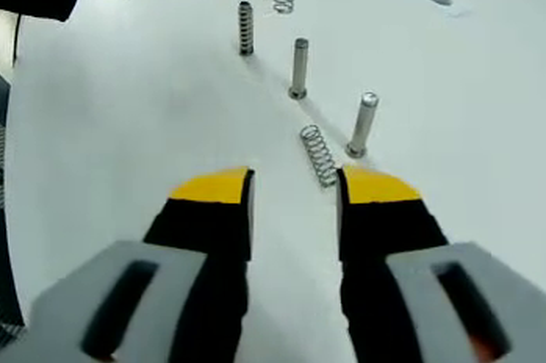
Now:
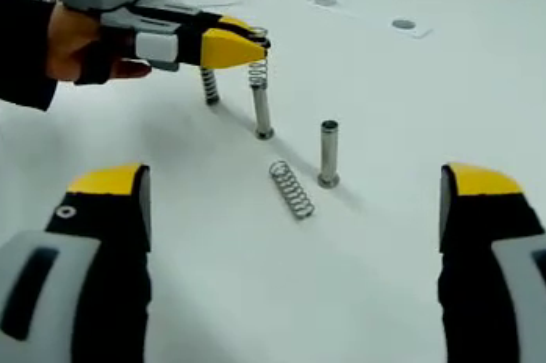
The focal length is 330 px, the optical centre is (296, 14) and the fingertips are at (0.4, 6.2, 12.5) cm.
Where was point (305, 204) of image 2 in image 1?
[332, 172]
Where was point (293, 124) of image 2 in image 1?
[327, 90]
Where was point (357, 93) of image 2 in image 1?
[392, 64]
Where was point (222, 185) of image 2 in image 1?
[251, 140]
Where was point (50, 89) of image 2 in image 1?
[70, 1]
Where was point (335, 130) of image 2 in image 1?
[374, 105]
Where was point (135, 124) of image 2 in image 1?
[164, 62]
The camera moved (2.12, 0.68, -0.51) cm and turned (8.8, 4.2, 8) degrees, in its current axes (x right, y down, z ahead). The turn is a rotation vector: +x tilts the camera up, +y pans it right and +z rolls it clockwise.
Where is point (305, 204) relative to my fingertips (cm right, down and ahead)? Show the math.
Same point in image 1: (332, 172)
Lens distortion: too large to triangulate
Estimated depth: about 19.7 cm
Right of the camera: about 0.6 cm
Down from the camera: about 12.8 cm
Offset = (right, down, depth) - fingertips = (0.6, 12.8, 19.7) - (0.4, 6.2, 12.5) = (0.2, 6.6, 7.2) cm
Would closing now pinch that exact spot? no
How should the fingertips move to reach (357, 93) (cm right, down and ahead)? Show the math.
Same point in image 1: (392, 64)
Lens distortion: too large to triangulate
Estimated depth: about 34.2 cm
Right of the camera: about 6.6 cm
Down from the camera: about 8.4 cm
Offset = (right, down, depth) - fingertips = (6.6, 8.4, 34.2) - (0.4, 6.2, 12.5) = (6.2, 2.2, 21.7) cm
Would closing now pinch that exact spot? no
